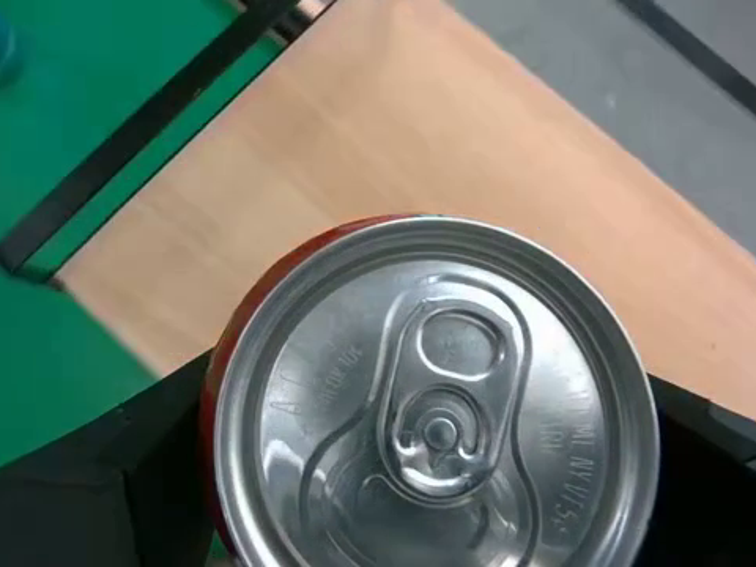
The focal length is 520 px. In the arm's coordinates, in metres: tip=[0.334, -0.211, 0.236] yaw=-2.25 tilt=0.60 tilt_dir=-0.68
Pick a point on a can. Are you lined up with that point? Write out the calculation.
Can: at (429, 418)
Spot straight below the gripper: (410, 366)
Gap right in the picture ≈ -0.002 m
Gap up in the picture ≈ -0.010 m
Picture right, in the arm's axes = (cos(yaw), sin(yaw)) = (cos(-2.25), sin(-2.25)) = (-0.628, -0.778)
Picture up, in the arm's axes = (-sin(yaw), cos(yaw)) = (0.778, -0.628)
Move = gap right × picture right + gap up × picture up = -0.002 × (-0.628, -0.778) + (-0.010) × (0.778, -0.628) = (-0.007, 0.008) m
New position = tip + move = (0.334, -0.211) + (-0.007, 0.008) = (0.327, -0.203) m
Distance to move = √((-0.007)² + 0.008²) = 0.011 m
Lined up (within 0.02 m)? 0.011 < 0.02, so yes
